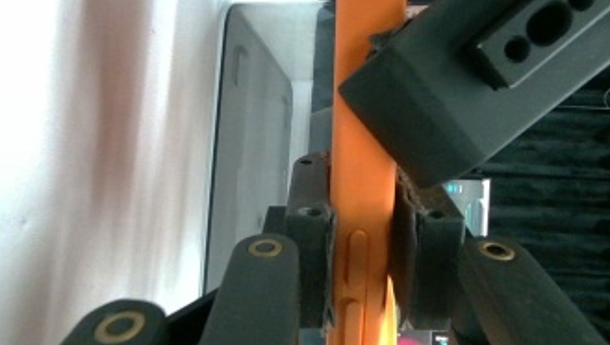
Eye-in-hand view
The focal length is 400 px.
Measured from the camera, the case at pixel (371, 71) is 60 mm away.
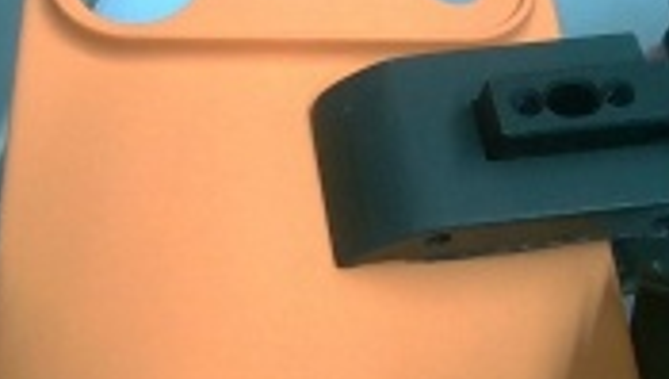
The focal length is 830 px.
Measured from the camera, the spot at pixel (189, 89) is 95 mm away.
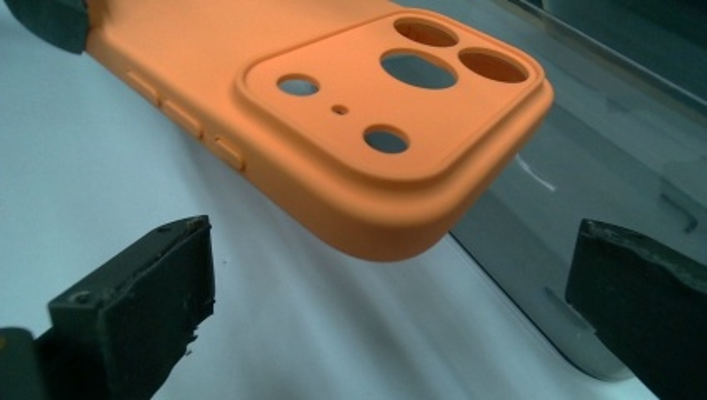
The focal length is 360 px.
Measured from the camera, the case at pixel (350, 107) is 72 mm away.
